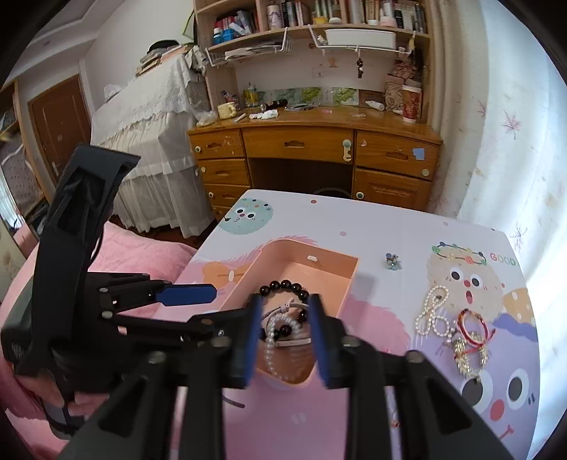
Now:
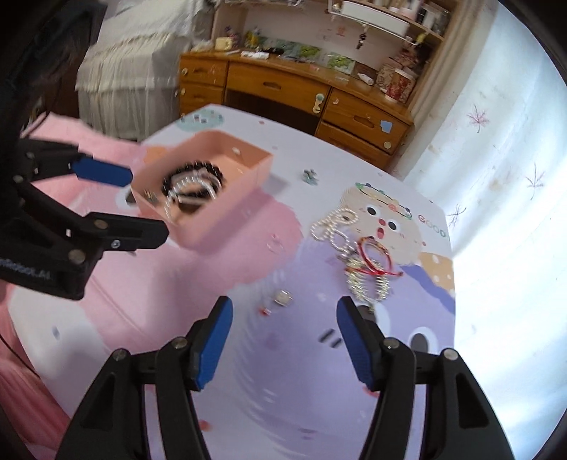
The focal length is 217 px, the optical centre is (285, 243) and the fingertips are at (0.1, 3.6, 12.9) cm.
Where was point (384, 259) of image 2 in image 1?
[480, 327]
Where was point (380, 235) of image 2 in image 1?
[470, 300]
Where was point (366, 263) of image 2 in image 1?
[468, 340]
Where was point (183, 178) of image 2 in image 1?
[272, 314]
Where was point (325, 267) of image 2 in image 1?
[437, 361]
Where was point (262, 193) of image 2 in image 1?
[355, 300]
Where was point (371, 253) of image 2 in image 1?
[468, 325]
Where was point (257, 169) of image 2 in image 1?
[350, 281]
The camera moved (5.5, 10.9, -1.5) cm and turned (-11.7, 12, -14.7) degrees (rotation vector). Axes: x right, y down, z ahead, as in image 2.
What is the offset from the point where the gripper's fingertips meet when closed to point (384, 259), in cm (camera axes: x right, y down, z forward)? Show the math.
Match in image 1: (480, 327)
Lens distortion: too large to triangulate
Depth ≈ 29.6 cm
Right of the camera ≈ 14.7 cm
Down from the camera ≈ 2.4 cm
From the fingertips = (right, down, depth) - fingertips = (14.7, 2.4, 29.6) - (0.1, 3.6, 12.9) = (14.6, -1.2, 16.7) cm
If I closed now, would that point be between the fingertips? no
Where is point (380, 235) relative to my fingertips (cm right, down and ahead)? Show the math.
Match in image 1: (470, 300)
Lens distortion: too large to triangulate
Depth ≈ 32.5 cm
Right of the camera ≈ 15.4 cm
Down from the camera ≈ -1.3 cm
From the fingertips = (right, down, depth) - fingertips = (15.4, -1.3, 32.5) - (0.1, 3.6, 12.9) = (15.3, -4.9, 19.6) cm
If I closed now, would that point be between the fingertips? no
